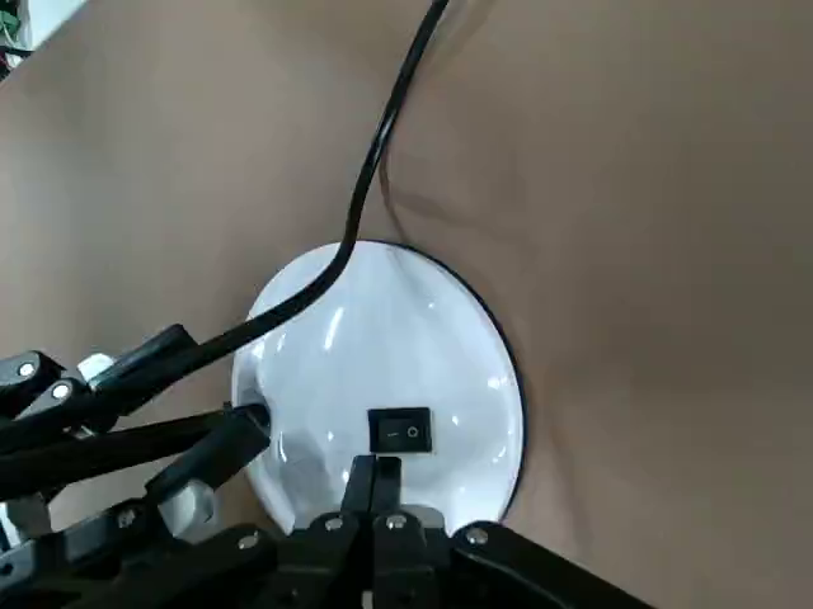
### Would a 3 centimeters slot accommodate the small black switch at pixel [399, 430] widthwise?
Yep

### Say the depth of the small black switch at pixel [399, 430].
It's 18.5 centimeters away.

